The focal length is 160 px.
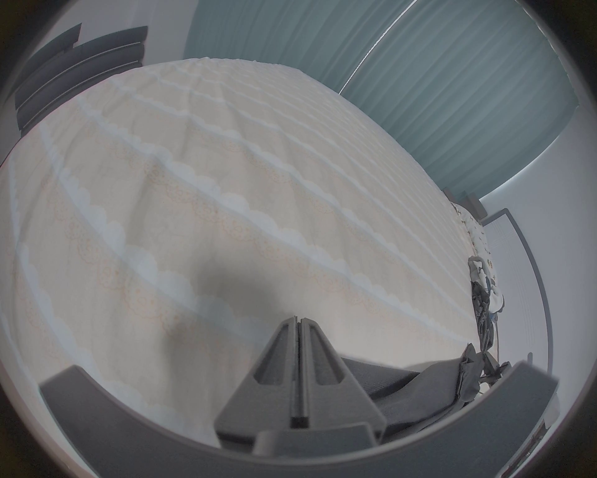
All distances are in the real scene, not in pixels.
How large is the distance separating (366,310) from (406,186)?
41.7 cm

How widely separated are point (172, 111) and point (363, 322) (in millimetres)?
335

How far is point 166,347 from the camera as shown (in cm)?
6.6

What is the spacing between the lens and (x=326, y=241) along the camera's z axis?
0.16 m

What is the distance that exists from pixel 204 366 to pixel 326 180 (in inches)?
8.74

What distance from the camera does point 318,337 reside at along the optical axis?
0.07 m

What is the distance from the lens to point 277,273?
120mm

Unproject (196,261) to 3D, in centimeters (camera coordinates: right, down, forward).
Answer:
(-6.8, 1.5, 9.7)

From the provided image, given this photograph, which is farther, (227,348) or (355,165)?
(355,165)

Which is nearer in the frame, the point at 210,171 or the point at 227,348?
the point at 227,348

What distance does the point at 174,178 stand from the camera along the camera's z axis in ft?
0.36

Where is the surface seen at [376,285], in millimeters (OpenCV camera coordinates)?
(88, 52, 165)

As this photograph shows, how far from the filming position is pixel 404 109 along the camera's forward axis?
0.90 m

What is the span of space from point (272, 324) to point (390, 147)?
0.77 meters

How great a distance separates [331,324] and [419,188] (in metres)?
0.62

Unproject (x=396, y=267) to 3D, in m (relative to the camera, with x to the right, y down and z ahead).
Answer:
(0.134, 0.040, 0.198)

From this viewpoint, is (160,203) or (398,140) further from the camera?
(398,140)

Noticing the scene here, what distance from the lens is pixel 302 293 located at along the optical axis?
123 mm

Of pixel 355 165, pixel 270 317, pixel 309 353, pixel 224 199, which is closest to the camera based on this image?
pixel 309 353

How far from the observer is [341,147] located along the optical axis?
28.6cm

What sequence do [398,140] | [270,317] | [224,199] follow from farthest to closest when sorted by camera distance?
[398,140], [224,199], [270,317]

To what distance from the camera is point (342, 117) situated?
1.422 feet

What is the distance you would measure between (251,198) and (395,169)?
0.47m
